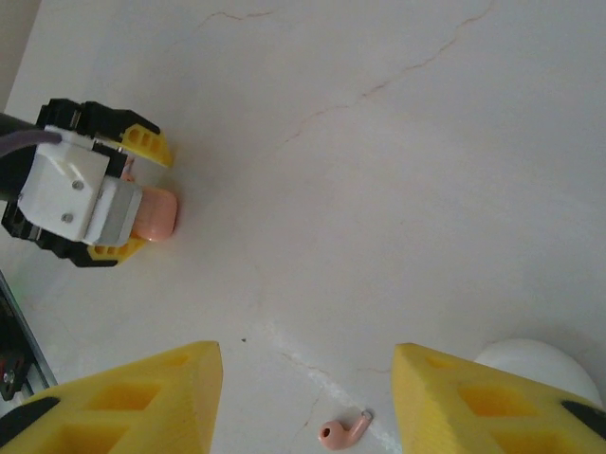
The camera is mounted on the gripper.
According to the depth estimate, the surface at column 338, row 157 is twenty-four centimetres from the camera.
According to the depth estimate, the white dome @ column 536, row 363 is sixteen centimetres from the camera.
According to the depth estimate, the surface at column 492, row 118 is nineteen centimetres from the camera.
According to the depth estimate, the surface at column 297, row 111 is twenty-six centimetres from the camera.
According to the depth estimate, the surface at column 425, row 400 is seven centimetres from the camera.
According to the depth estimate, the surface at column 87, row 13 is forty-six centimetres from the camera.
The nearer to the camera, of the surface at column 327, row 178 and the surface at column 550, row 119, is the surface at column 550, row 119.
